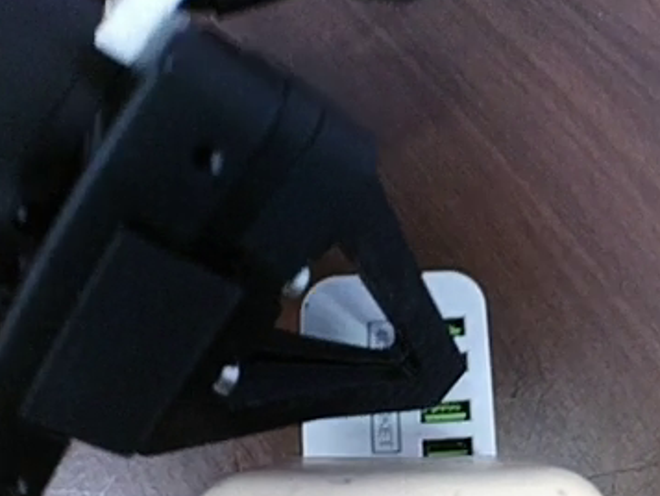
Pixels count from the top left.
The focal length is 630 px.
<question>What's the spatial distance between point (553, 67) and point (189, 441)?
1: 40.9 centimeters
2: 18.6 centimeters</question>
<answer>2</answer>
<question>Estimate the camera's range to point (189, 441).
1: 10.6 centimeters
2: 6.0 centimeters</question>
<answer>1</answer>
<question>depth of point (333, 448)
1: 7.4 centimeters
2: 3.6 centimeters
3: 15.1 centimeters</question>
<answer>3</answer>
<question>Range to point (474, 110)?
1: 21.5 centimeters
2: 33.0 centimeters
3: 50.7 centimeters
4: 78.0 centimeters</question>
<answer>1</answer>
